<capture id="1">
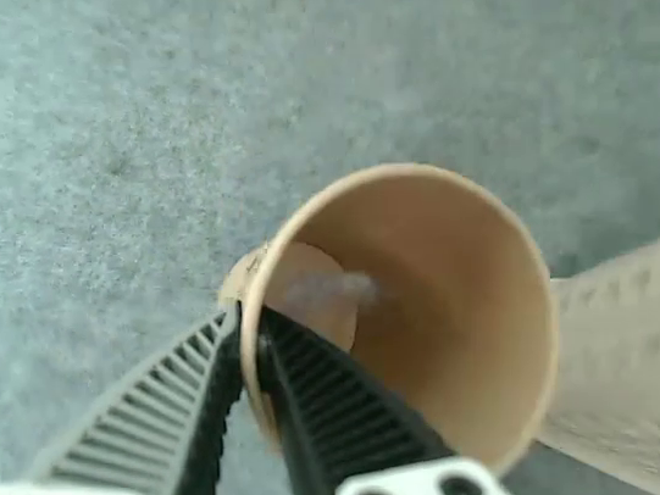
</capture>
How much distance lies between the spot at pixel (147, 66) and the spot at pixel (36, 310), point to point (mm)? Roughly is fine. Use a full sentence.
In the real scene, the spot at pixel (147, 66) and the spot at pixel (36, 310) are separated by 114 mm, point to point.
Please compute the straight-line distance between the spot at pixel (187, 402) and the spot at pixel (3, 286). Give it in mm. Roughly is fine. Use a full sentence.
A straight line from the spot at pixel (187, 402) to the spot at pixel (3, 286) would be 163 mm long.
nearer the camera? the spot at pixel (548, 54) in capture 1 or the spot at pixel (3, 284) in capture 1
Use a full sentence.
Looking at the spot at pixel (548, 54) in capture 1 and the spot at pixel (3, 284) in capture 1, what sits nearer the lens is the spot at pixel (3, 284) in capture 1.
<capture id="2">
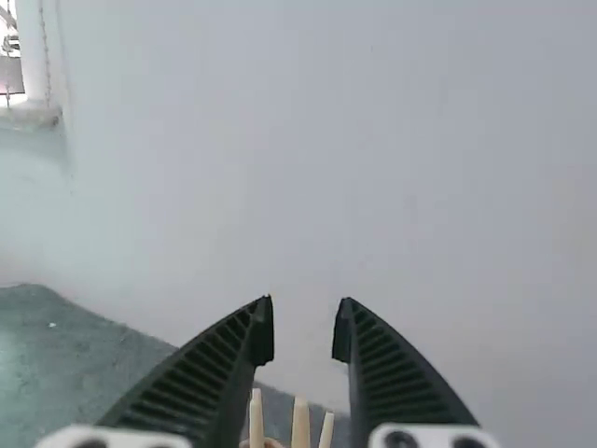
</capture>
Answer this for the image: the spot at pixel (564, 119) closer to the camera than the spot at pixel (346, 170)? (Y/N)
Y.
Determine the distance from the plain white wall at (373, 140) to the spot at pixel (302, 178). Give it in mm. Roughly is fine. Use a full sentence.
The plain white wall at (373, 140) and the spot at pixel (302, 178) sit about 77 mm from each other.
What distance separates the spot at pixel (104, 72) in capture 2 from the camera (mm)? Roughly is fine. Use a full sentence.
The picture puts the spot at pixel (104, 72) in capture 2 at a depth of 457 mm.
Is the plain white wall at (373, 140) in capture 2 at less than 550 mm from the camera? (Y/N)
Y.
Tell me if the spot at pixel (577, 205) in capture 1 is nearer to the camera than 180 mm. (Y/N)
N.
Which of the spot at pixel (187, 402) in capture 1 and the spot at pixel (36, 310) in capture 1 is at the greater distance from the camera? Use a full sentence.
Depth comparison of the spot at pixel (187, 402) in capture 1 and the spot at pixel (36, 310) in capture 1: the farther is the spot at pixel (36, 310) in capture 1.
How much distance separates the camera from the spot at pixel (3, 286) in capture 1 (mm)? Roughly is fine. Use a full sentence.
Relative to the camera, the spot at pixel (3, 286) in capture 1 sits at a depth of 218 mm.
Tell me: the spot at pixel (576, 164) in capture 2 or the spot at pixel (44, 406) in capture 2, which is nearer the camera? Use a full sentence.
Looking at the spot at pixel (576, 164) in capture 2 and the spot at pixel (44, 406) in capture 2, the camera sits closer to the spot at pixel (576, 164) in capture 2.
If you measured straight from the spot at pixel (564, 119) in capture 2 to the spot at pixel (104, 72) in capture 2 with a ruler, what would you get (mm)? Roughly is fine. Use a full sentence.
The segment joining the spot at pixel (564, 119) in capture 2 and the spot at pixel (104, 72) in capture 2 has a length of 430 mm.
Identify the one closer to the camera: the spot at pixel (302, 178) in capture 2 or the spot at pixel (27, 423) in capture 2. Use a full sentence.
Between the spot at pixel (302, 178) in capture 2 and the spot at pixel (27, 423) in capture 2, the one closer to the camera is the spot at pixel (302, 178) in capture 2.
